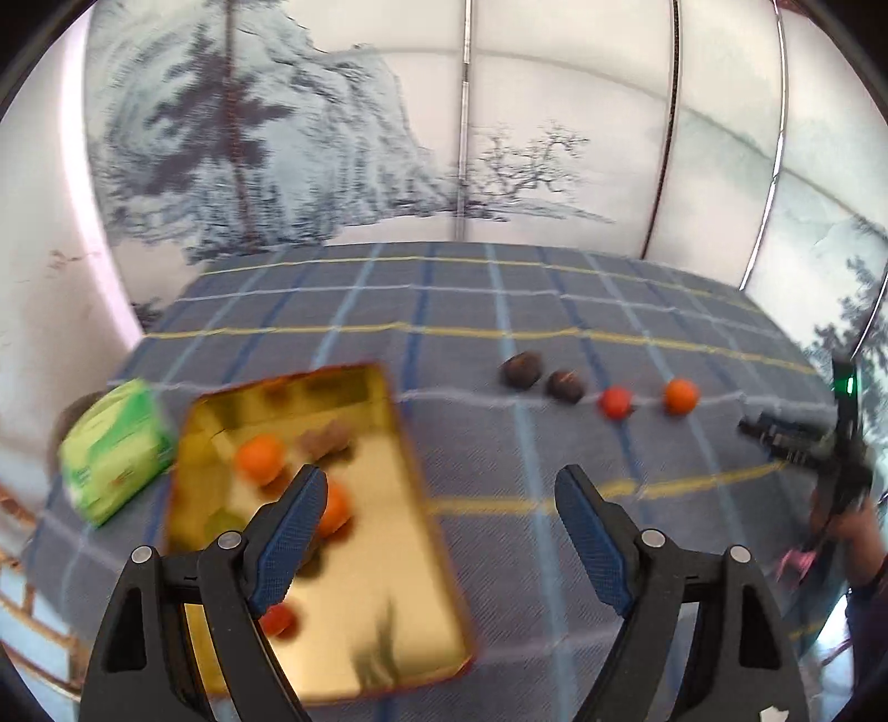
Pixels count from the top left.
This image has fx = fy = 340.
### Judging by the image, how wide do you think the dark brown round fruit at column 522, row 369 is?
4.0 cm

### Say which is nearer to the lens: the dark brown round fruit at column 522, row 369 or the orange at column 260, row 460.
the orange

